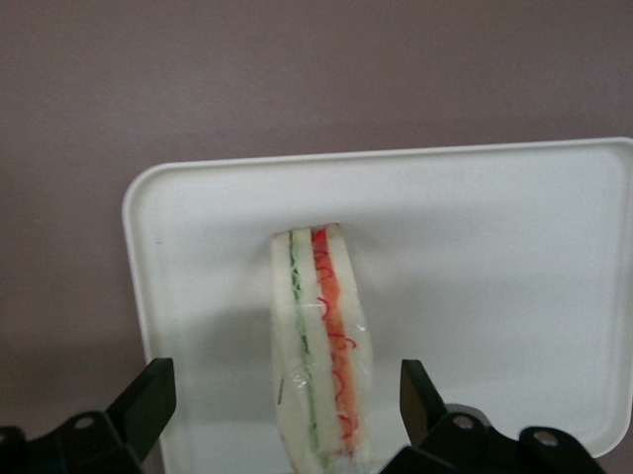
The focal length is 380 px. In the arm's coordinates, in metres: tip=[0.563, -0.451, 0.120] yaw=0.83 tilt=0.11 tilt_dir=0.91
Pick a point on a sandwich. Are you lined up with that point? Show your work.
Sandwich: at (321, 346)
Spot straight below the gripper: (286, 322)
Gap right in the picture ≈ 0.018 m
Gap up in the picture ≈ -0.009 m
Picture right, in the arm's axes = (cos(yaw), sin(yaw)) = (cos(0.83), sin(0.83)) = (0.675, 0.738)
Picture up, in the arm's axes = (-sin(yaw), cos(yaw)) = (-0.738, 0.675)
Move = gap right × picture right + gap up × picture up = 0.018 × (0.675, 0.738) + (-0.009) × (-0.738, 0.675) = (0.019, 0.007) m
Goal = tip + move = (0.563, -0.451) + (0.019, 0.007) = (0.582, -0.444) m
Distance to move = √(0.019² + 0.007²) = 0.02025 m
Lined up (within 0.02 m)? 0.02025 ≥ 0.02, so no
